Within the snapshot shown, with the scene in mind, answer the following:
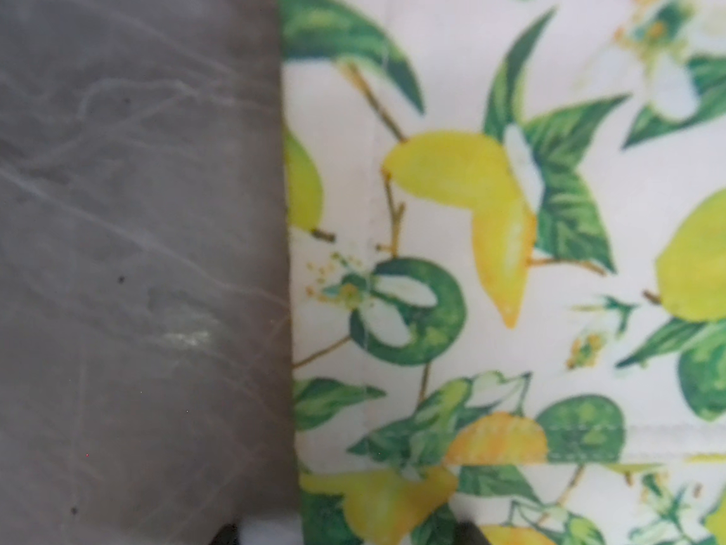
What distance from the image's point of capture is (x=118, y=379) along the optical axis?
0.081 m

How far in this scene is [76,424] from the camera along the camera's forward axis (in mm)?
83

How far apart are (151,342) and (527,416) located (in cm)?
7.5

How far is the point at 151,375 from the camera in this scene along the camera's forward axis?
0.082 m

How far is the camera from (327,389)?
81 mm

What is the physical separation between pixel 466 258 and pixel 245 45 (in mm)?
48

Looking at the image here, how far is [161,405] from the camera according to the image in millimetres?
83

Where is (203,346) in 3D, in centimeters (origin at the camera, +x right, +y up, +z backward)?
(-3.1, -1.4, -8.1)

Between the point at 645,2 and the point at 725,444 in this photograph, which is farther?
the point at 725,444

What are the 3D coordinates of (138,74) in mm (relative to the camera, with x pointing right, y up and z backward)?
(-36, 29, -69)

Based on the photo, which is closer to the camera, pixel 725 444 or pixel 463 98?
pixel 463 98

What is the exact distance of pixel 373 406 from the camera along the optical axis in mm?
83

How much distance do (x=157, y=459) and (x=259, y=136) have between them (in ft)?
0.214

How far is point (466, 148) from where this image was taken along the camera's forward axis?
67 millimetres

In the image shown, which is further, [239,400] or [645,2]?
[239,400]

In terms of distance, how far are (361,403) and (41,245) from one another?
64mm

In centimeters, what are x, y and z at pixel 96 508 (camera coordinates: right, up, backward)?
(-5.9, -4.9, -8.8)

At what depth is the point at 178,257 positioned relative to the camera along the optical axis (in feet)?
0.250

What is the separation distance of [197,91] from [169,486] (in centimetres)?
7.4

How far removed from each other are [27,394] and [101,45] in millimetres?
63

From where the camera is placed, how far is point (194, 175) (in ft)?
0.240
